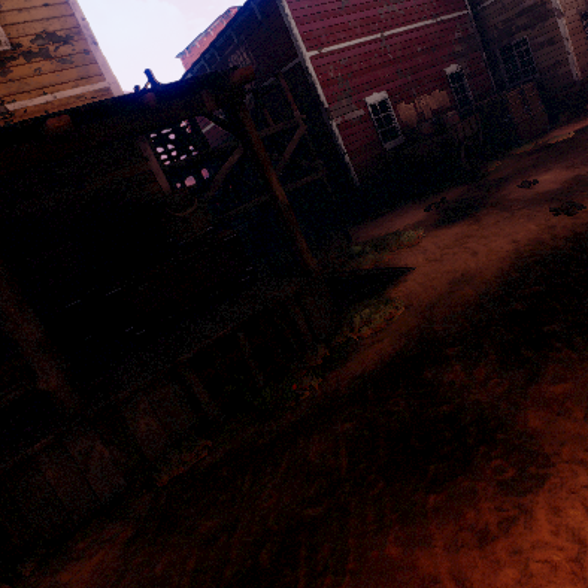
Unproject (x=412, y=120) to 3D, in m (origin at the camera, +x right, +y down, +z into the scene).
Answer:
(3.95, -5.78, 14.88)

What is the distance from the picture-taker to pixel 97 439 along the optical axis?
540 cm

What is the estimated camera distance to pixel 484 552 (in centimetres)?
286

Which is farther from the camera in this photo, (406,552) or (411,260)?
(411,260)

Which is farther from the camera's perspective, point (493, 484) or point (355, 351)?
point (355, 351)

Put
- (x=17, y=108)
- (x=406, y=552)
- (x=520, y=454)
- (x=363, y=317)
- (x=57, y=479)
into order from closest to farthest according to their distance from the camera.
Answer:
(x=406, y=552) → (x=520, y=454) → (x=57, y=479) → (x=363, y=317) → (x=17, y=108)

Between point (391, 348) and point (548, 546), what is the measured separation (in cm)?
317

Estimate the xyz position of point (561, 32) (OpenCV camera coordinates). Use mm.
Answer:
(9131, -8939, 14330)

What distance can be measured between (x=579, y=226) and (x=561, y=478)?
4.83 m

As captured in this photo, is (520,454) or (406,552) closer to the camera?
(406,552)

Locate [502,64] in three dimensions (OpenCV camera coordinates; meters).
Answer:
(8.04, -8.85, 16.66)

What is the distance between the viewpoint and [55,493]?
526 cm

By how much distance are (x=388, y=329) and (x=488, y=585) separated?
3.81 metres

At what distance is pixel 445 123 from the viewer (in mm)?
12818

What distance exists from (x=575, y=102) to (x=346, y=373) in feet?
51.0

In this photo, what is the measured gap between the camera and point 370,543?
334 cm

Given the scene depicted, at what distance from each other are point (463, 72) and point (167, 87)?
14.5m

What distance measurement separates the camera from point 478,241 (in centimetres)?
789

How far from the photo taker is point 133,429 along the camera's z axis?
18.2 feet

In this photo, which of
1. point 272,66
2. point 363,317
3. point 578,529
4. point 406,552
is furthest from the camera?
point 272,66

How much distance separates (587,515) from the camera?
2.70 m

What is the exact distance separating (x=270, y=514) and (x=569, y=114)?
1590cm

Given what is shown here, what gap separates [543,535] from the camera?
2.72m
